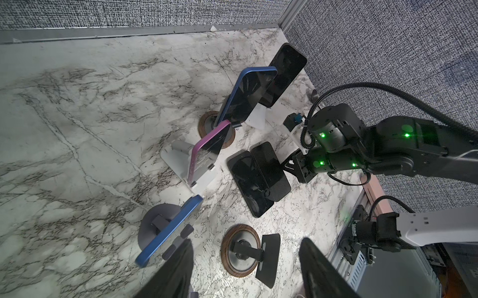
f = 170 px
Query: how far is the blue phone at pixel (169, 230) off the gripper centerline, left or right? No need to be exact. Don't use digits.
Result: Left sixty-four millimetres.
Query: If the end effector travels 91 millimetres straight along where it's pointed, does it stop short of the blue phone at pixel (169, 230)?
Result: No.
